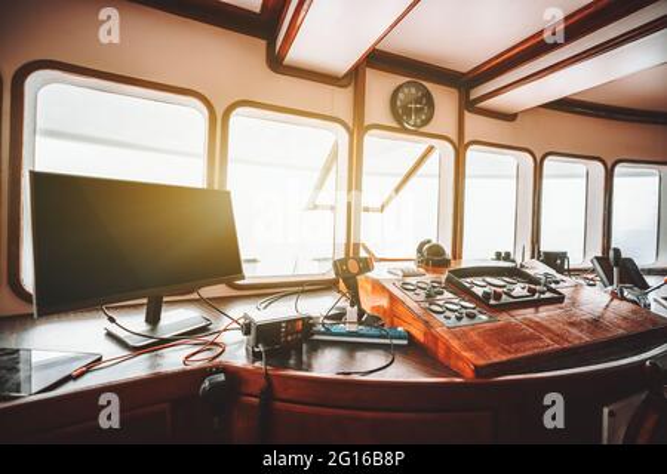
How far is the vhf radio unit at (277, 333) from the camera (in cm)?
92.4
